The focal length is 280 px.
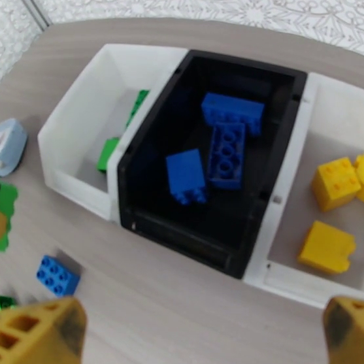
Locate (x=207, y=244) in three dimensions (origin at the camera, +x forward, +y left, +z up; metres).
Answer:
(0.209, -0.019, -0.049)

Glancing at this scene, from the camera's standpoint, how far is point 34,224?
317mm

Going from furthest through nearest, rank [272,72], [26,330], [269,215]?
[272,72]
[269,215]
[26,330]

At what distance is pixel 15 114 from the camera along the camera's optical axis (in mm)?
434

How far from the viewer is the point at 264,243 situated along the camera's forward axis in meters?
0.178

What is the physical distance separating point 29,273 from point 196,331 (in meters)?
0.220

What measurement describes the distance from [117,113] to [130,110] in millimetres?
19

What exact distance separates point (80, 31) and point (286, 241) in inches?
22.00

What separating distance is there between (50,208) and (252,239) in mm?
258

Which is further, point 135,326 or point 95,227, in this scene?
point 95,227

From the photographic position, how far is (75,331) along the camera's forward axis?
0.085m

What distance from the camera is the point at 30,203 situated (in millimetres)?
333

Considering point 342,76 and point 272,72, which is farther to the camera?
point 342,76

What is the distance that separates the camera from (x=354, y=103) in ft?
0.645

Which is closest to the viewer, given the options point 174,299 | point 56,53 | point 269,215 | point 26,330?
point 26,330

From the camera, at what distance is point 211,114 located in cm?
27.7

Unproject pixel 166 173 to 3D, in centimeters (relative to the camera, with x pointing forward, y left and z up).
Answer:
(27.5, 1.5, 0.9)

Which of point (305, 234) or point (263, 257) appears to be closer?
point (263, 257)

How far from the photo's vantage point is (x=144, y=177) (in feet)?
0.790

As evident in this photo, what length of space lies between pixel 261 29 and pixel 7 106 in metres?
0.504

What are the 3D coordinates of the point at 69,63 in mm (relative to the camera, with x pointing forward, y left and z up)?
(445, 217, 221)

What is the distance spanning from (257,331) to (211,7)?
469mm

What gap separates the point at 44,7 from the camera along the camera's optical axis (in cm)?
55.1
